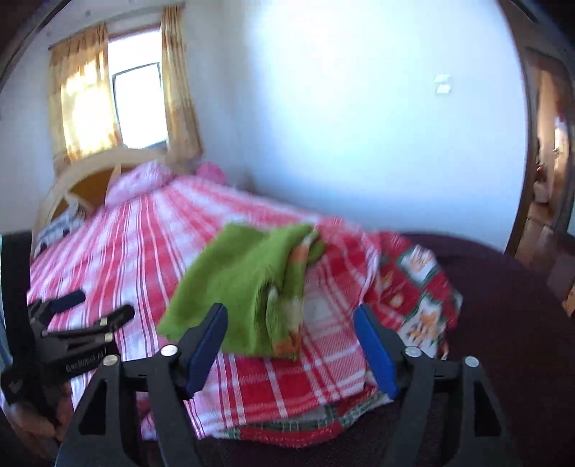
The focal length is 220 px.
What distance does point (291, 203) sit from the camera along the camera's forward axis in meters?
2.062

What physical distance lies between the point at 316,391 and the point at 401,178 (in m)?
1.259

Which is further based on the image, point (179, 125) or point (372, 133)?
point (179, 125)

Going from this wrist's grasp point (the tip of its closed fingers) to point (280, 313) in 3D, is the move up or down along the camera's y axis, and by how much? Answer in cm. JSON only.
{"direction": "down", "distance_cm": 4.4}

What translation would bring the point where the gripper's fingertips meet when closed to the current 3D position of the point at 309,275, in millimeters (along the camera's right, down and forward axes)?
(32, 11, 233)

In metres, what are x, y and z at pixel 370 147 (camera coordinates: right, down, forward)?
(0.500, -0.613, 1.193)

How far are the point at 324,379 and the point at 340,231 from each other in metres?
0.290

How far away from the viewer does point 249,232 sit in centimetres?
44.5

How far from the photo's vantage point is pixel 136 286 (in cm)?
41.1

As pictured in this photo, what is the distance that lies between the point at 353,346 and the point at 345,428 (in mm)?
105

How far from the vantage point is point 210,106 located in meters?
1.908

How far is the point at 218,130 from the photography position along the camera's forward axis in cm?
207.6

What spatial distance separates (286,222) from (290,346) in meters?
0.399

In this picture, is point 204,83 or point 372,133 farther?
point 204,83

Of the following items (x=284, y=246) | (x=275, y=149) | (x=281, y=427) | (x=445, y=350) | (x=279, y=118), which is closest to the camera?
(x=281, y=427)

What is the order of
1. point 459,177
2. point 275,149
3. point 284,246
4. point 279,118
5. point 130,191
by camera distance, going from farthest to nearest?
point 275,149 → point 279,118 → point 130,191 → point 459,177 → point 284,246

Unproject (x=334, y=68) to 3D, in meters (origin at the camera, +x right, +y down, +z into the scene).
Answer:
(0.288, -1.154, 1.054)

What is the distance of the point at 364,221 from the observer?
1.501 meters

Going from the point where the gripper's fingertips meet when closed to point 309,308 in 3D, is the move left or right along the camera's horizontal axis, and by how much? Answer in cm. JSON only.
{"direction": "right", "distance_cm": 2.8}

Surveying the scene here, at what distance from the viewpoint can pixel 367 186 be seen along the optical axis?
1.351 m

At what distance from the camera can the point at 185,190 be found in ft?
3.955

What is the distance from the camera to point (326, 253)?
38.8cm

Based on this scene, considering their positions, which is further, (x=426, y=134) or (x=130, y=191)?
(x=130, y=191)

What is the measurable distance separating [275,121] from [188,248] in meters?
1.617

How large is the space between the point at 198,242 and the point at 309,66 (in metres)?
1.460

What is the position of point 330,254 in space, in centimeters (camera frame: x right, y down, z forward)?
(7.2, 1.4, 38.7)

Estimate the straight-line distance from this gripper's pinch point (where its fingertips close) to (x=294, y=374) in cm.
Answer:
14.4
